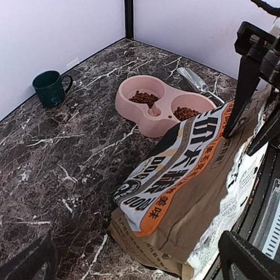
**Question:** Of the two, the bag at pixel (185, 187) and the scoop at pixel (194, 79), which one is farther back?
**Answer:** the scoop

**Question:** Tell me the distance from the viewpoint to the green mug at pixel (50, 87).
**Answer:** 0.514 m

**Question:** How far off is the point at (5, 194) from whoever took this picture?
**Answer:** 0.401 m

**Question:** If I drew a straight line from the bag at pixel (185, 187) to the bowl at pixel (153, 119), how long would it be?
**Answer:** 0.330 m

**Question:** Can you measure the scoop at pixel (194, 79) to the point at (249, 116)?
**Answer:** 0.446 m

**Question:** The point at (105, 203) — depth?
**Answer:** 0.405 m

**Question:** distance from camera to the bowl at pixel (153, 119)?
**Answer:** 0.478 m

